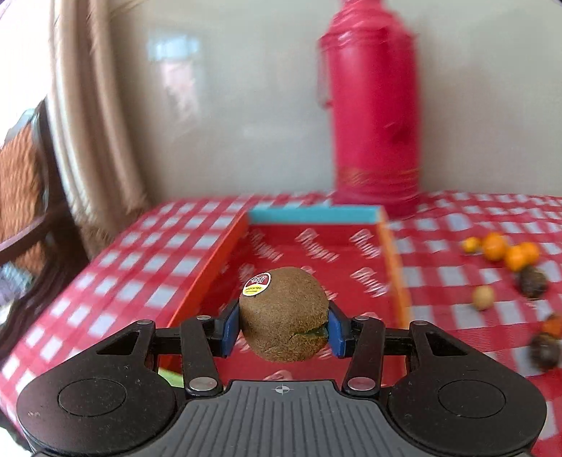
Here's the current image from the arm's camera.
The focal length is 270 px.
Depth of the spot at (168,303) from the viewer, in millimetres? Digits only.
279

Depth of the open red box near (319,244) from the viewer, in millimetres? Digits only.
338

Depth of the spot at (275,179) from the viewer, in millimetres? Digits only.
551

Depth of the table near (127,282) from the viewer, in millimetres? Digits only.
321

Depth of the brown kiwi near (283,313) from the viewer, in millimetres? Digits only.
121

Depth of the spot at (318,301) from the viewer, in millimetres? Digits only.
129

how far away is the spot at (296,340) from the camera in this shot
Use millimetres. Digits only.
118

